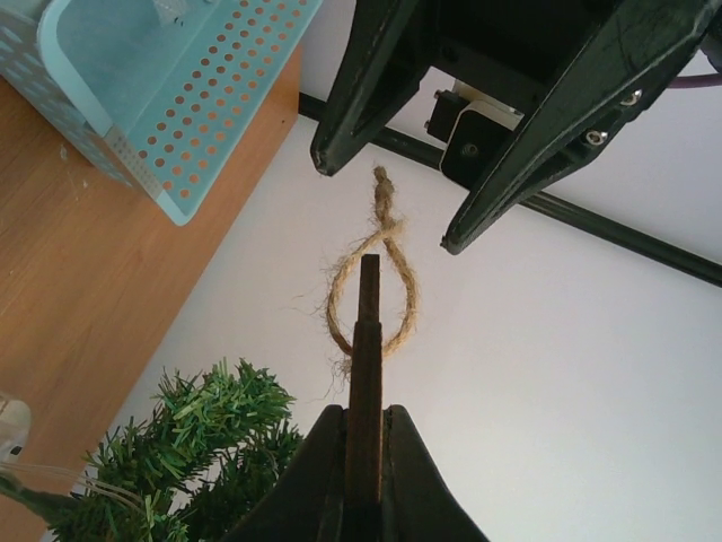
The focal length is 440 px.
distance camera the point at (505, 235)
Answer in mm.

Maybe 820 millimeters.

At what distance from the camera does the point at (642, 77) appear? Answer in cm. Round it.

Estimated at 11 centimeters.

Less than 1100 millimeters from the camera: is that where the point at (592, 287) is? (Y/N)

Y

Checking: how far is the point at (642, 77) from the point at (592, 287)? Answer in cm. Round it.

Straight line: 79 centimeters.

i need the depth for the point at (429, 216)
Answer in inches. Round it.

I'd estimate 32 inches.

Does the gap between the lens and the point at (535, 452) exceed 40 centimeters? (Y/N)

Y

